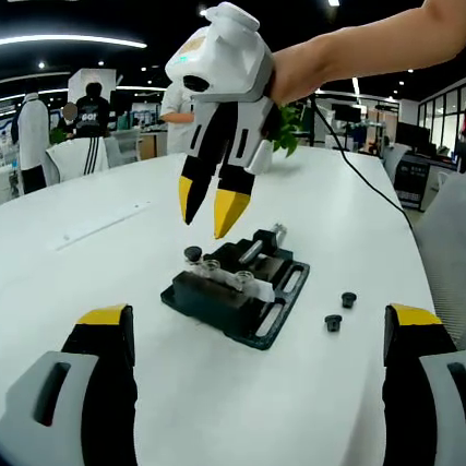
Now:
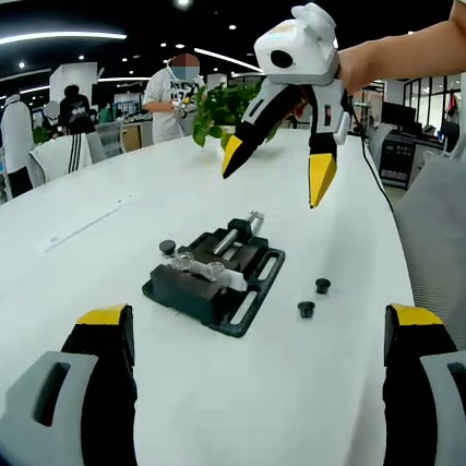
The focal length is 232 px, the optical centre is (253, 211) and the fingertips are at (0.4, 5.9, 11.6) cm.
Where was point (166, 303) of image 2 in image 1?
[187, 312]
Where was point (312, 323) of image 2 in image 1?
[339, 338]
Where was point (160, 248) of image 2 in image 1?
[185, 254]
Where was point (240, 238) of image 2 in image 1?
[265, 249]
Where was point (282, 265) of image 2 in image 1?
[306, 278]
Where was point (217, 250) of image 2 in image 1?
[243, 260]
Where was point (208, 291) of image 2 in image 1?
[236, 301]
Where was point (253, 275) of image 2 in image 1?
[278, 287]
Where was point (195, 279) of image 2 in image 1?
[221, 288]
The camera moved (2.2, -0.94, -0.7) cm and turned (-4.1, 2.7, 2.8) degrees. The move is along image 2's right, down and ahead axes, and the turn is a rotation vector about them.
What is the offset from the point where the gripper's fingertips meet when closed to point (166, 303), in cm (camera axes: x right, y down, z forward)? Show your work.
Same point in image 1: (187, 312)
Lens distortion: too large to triangulate
Depth by eye: about 23.7 cm
Right of the camera: about -10.0 cm
Down from the camera: about 10.6 cm
Offset = (right, down, depth) - fingertips = (-10.0, 10.6, 23.7) - (0.4, 5.9, 11.6) = (-10.4, 4.7, 12.1) cm
Between the fingers? no
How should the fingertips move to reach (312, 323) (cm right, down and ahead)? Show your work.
Same point in image 1: (339, 338)
Lens distortion: too large to triangulate
Depth by eye: about 22.7 cm
Right of the camera: about 6.5 cm
Down from the camera: about 12.3 cm
Offset = (right, down, depth) - fingertips = (6.5, 12.3, 22.7) - (0.4, 5.9, 11.6) = (6.1, 6.4, 11.1) cm
Between the fingers? no
